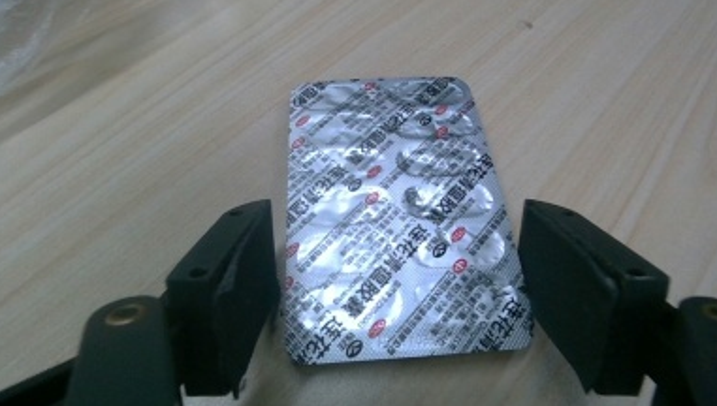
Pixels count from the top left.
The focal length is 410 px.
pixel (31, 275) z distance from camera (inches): 4.4
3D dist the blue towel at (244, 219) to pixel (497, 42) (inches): No blue towel visible.
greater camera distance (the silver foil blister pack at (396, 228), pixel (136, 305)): silver foil blister pack at (396, 228)
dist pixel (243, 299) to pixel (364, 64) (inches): 4.2
